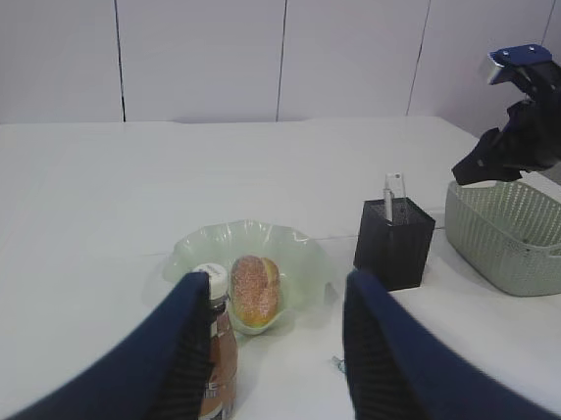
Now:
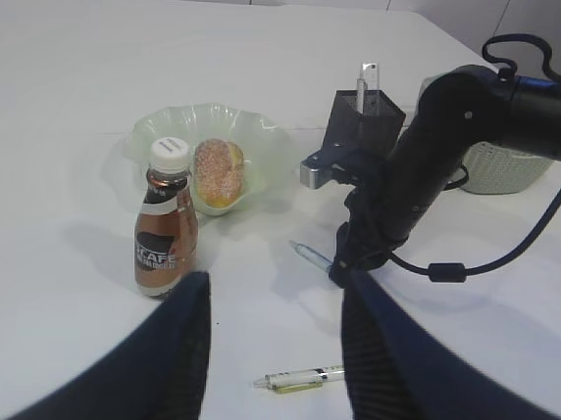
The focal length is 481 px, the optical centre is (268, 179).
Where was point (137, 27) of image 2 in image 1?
[174, 151]
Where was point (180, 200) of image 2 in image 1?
[220, 325]
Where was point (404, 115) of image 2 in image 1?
[434, 221]
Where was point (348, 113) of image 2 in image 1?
[378, 222]
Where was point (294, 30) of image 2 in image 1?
[319, 142]
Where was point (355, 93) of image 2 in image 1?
[383, 202]
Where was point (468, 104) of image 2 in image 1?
moved
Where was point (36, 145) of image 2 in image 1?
[82, 271]
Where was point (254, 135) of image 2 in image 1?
[287, 248]
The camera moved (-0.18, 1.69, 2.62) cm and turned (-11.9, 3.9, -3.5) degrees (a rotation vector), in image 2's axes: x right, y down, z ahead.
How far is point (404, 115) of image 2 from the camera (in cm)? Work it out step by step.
Same point in image 1: (434, 221)
Lens distortion: small
Corrected for the turn = (434, 221) rotated by (11.9, -3.9, 3.5) degrees = (399, 130)
Shift in y = 130 − 115 = 15 px
Pixels from centre = 130 − 179 = -49 px
Depth = (focal length × move down − pixels from centre × move ahead) ÷ shift = (481 × 1.69 − (-49) × 2.62) ÷ 15 = (812.89 − (-128.38)) ÷ 15 = 941.27 ÷ 15 = 62.8 cm
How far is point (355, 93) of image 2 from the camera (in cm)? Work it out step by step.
Same point in image 1: (383, 202)
Lens distortion: small
Corrected for the turn = (383, 202) rotated by (11.9, -3.9, 3.5) degrees = (351, 108)
Shift in y = 108 − 93 = 15 px
Pixels from centre = 108 − 179 = -71 px
Depth = (focal length × move down − pixels from centre × move ahead) ÷ shift = (481 × 1.69 − (-71) × 2.62) ÷ 15 = (812.89 − (-186.02)) ÷ 15 = 998.91 ÷ 15 = 66.6 cm
